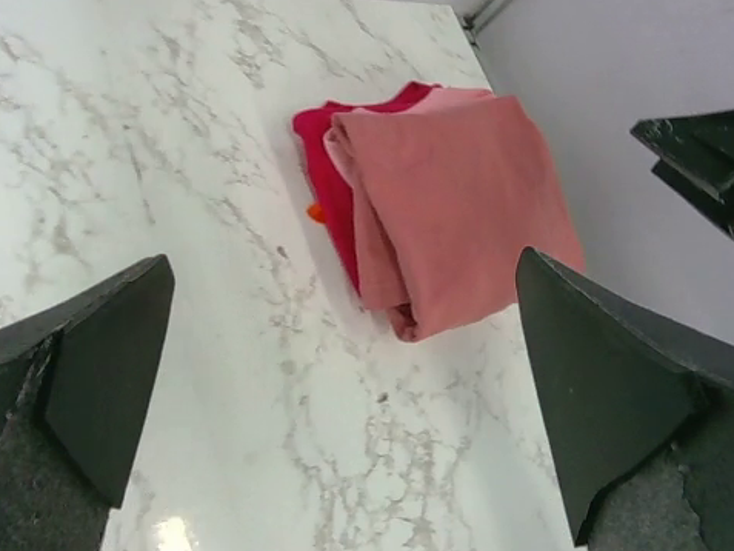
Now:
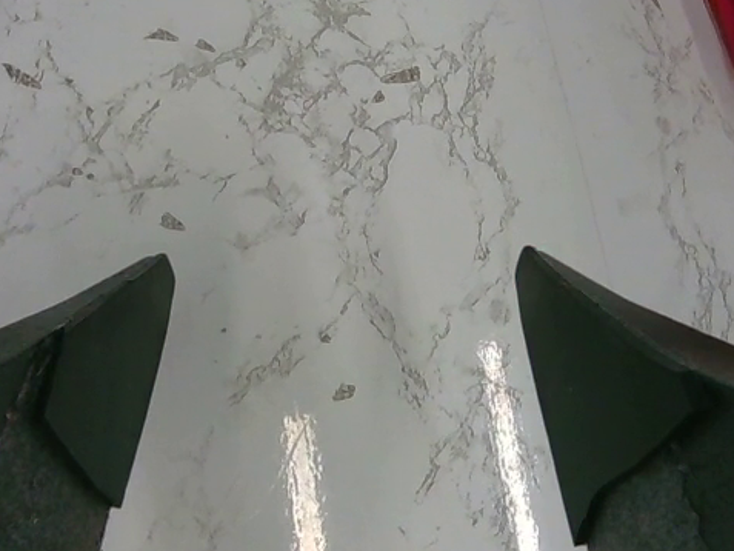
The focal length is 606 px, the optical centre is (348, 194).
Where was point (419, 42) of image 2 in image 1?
hidden
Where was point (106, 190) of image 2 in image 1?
out of view
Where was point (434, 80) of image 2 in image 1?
hidden
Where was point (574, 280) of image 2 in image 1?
on the gripper
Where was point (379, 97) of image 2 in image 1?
hidden
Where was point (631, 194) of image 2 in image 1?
[259, 444]
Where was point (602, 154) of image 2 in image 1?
[231, 418]
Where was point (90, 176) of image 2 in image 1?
out of view
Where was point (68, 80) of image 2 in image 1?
out of view
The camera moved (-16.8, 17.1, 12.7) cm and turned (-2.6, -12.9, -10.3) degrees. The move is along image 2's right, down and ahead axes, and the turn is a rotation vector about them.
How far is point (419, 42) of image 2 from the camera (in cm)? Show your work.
In image 1: hidden, so can't triangulate
Depth by eye ≈ 34.3 cm
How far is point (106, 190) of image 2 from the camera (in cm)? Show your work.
In image 1: out of view, so can't triangulate
Depth by eye ≈ 25.2 cm
